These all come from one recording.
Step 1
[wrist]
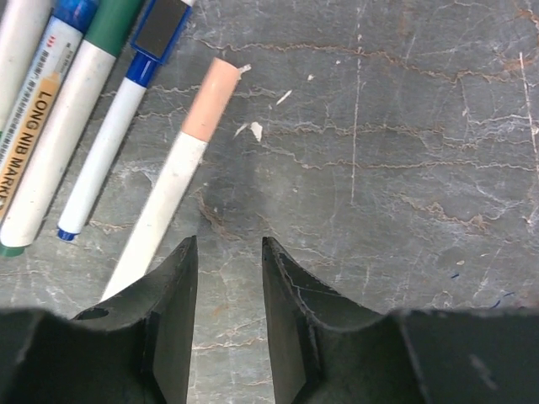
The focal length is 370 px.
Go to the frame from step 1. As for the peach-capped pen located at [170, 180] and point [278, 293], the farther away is the peach-capped pen located at [170, 180].
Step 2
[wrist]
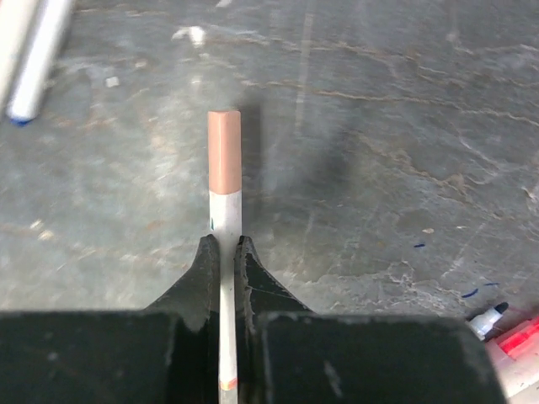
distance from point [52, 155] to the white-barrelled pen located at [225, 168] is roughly 93 millimeters
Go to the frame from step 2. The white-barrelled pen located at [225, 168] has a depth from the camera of 134 millimeters.
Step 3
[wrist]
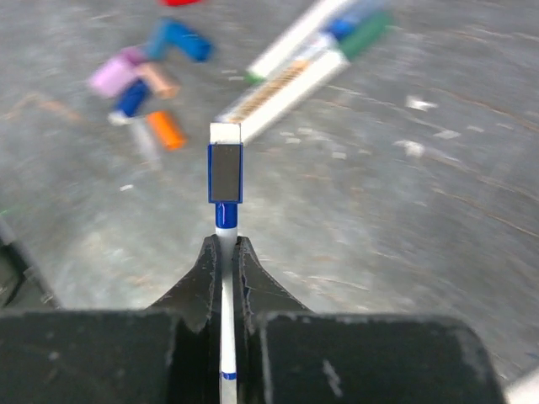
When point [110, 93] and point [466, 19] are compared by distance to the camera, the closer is point [466, 19].
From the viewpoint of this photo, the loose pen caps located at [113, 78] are 271 millimeters away.
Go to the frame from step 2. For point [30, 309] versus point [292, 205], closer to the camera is point [292, 205].
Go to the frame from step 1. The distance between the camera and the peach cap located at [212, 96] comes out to 140 millimeters.
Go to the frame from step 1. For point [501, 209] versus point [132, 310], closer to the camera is point [132, 310].
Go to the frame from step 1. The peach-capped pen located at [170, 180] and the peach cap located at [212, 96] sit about 37 millimeters from each other.
